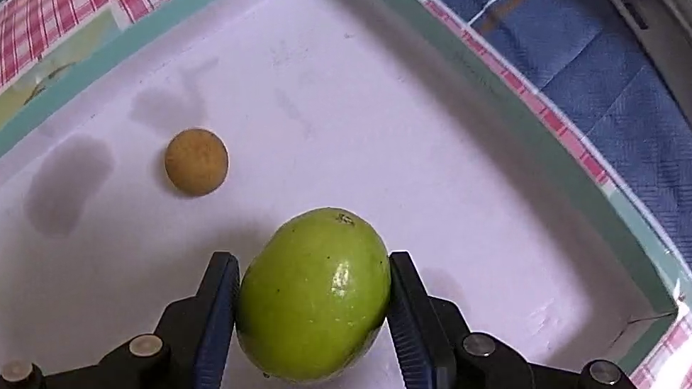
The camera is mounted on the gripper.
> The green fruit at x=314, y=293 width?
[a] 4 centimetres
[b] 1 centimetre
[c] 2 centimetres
a
